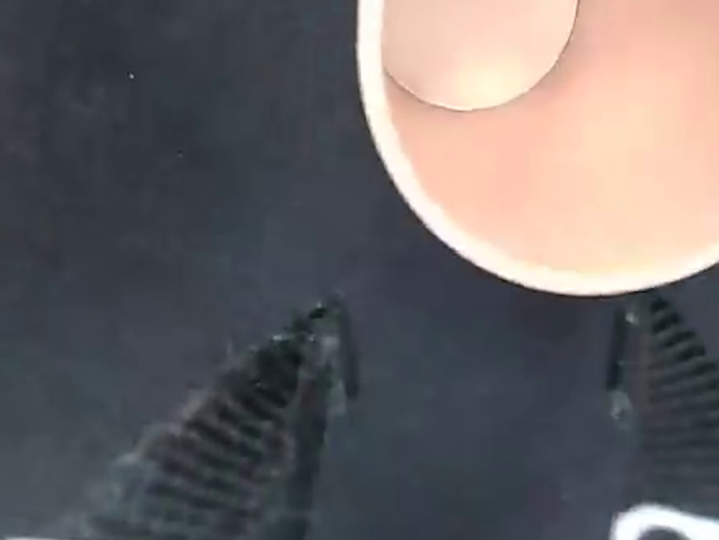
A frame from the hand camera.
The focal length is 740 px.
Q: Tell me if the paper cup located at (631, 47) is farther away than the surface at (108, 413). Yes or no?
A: no
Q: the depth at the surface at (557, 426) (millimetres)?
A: 221
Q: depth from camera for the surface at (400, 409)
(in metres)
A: 0.211
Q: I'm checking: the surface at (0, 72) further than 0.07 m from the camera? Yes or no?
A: yes
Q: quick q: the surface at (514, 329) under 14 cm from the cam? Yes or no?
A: no
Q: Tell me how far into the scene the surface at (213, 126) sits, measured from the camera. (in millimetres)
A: 174
